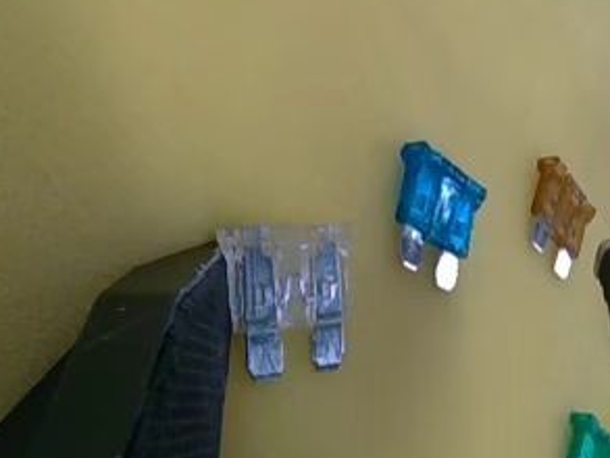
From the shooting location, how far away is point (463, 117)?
14.5 cm

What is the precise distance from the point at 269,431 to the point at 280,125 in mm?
40

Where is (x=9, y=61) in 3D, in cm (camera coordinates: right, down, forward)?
(-3.1, -1.7, 8.5)

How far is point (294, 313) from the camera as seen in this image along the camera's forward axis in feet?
0.341

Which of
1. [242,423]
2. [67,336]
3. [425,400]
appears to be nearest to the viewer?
[67,336]

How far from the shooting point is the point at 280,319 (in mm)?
102

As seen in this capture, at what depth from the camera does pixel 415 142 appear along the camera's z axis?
12.8 centimetres

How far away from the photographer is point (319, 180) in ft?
0.375

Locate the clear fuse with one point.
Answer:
[286,298]

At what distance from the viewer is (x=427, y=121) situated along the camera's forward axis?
136 millimetres

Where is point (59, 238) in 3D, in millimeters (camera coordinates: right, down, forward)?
(-23, 1, 79)

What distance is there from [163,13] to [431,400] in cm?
6.8

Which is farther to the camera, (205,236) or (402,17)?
(402,17)

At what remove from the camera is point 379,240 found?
0.400ft

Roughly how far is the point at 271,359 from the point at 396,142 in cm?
4.5

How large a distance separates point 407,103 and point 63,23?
0.060m

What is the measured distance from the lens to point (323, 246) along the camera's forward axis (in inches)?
4.28

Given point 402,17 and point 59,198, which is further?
point 402,17
